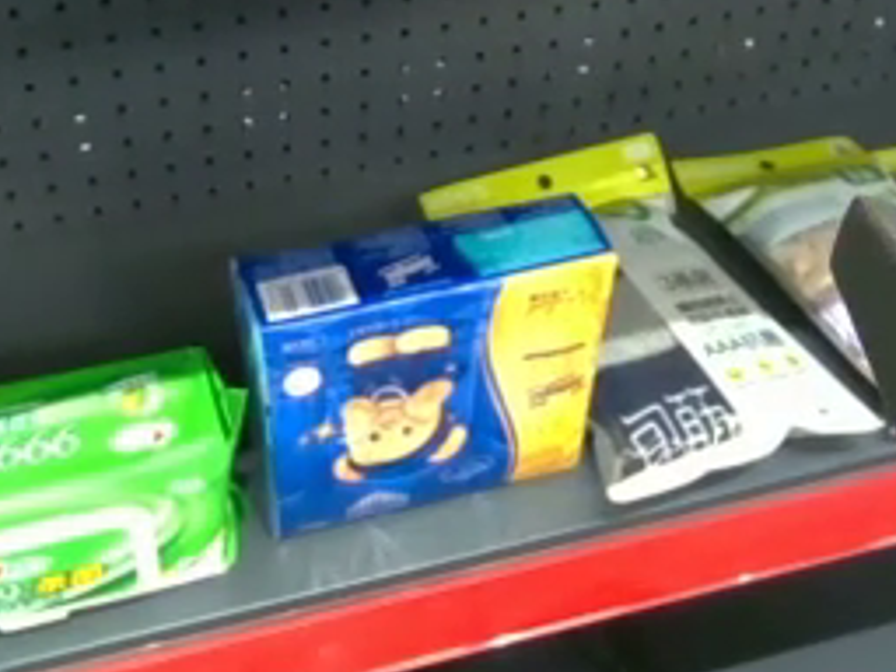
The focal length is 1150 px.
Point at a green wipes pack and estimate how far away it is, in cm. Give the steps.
Pixel: (64, 512)
Edge pixels: (23, 384), (67, 611)
Apparent span = sqrt((67 - 23)**2 + (611 - 384)**2) = 231 px
Real span ~ 10.1 cm
Depth = focal length * real span / apparent span = 1150 * 10.1 / 231 = 50.3 cm
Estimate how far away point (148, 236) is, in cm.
70.0
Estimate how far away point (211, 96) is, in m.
0.633
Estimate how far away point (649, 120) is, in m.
0.718
